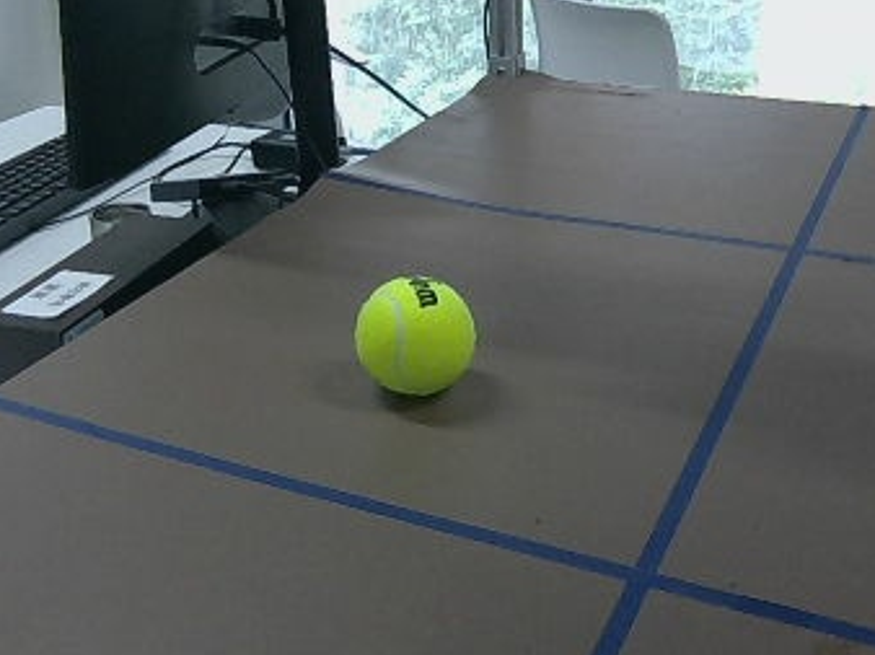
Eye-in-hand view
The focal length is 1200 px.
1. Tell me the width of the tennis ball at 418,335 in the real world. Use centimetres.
6.7 cm
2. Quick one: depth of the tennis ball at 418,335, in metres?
0.669 m
